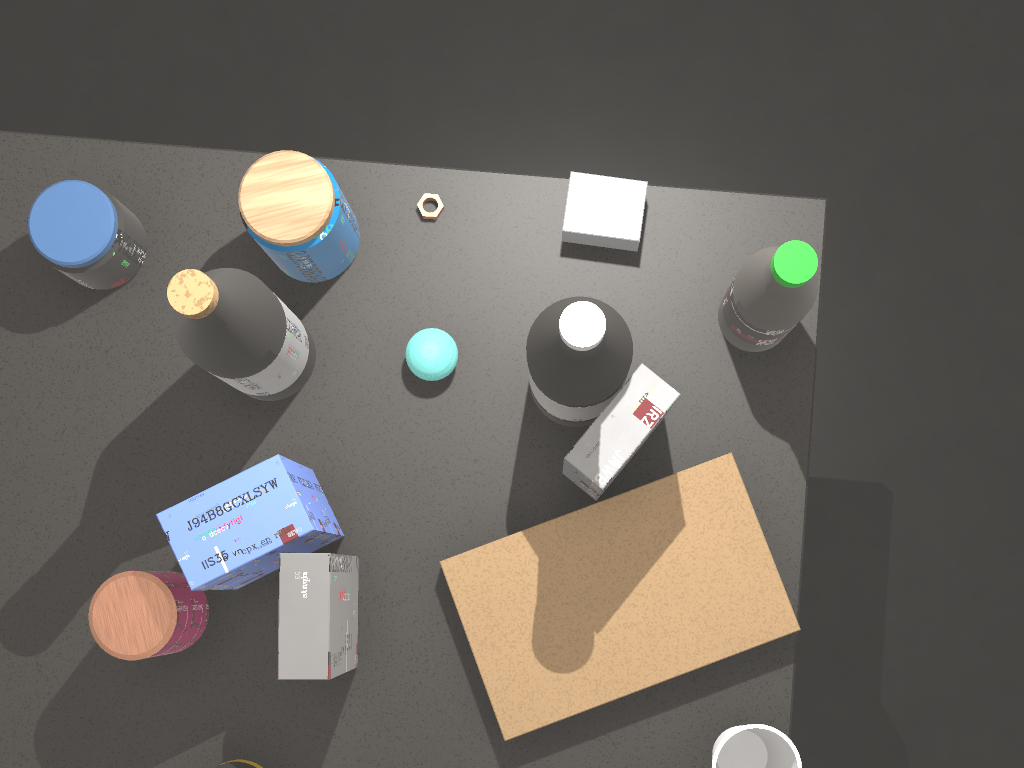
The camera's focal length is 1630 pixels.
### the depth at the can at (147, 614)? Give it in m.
1.20 meters

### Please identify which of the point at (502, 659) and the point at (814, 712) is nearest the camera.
the point at (502, 659)

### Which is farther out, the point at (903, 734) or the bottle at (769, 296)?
the point at (903, 734)

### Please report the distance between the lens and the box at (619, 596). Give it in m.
1.29 meters

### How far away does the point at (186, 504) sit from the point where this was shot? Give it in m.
1.16 meters

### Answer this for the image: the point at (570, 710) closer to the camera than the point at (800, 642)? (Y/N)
Y

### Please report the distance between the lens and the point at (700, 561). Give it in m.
1.29 meters

